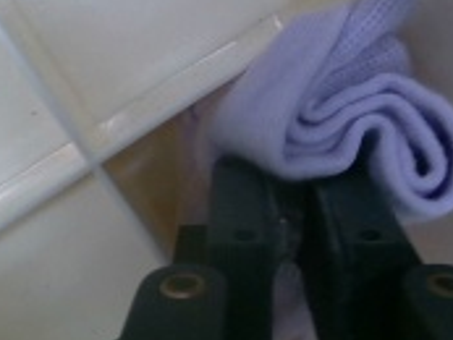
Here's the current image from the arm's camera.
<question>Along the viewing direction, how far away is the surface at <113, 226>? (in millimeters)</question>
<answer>137mm.</answer>
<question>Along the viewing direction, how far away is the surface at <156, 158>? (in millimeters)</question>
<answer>137mm.</answer>
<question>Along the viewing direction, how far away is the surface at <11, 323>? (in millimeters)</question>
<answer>136mm.</answer>
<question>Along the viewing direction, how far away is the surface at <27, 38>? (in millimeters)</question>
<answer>126mm.</answer>
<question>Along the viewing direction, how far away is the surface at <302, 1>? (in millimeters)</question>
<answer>137mm.</answer>
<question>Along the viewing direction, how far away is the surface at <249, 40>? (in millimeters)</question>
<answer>136mm.</answer>
